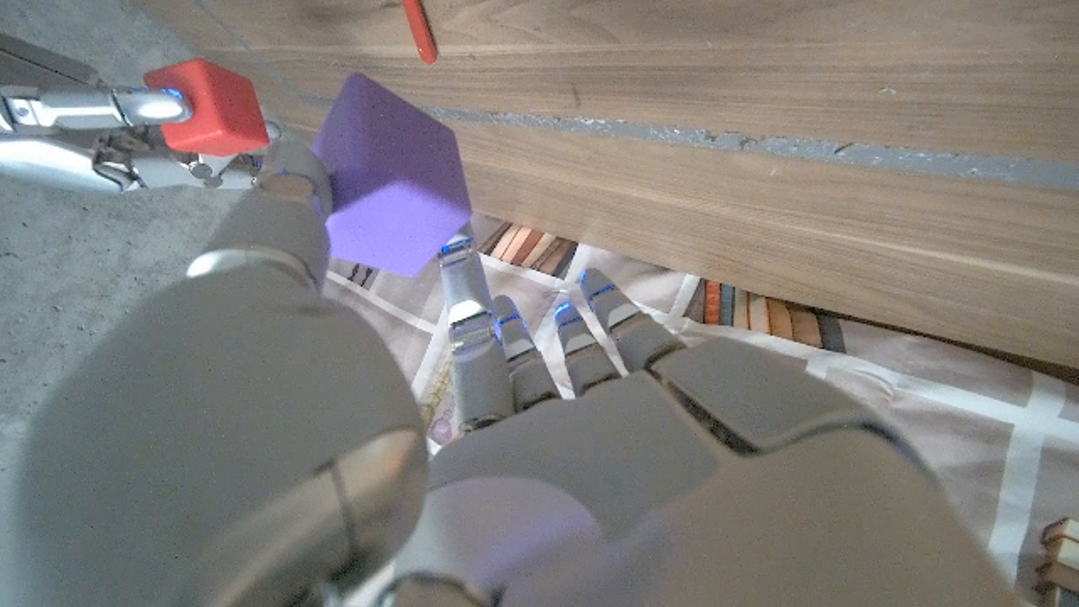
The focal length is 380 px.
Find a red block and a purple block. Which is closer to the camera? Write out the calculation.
Red block: at (223, 132), depth ≈ 23.1 cm
Purple block: at (383, 145), depth ≈ 11.8 cm
Comparison: 11.8 < 23.1
Answer: purple block
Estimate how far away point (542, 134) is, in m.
0.39
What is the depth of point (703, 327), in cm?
50.0
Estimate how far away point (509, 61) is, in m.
0.32
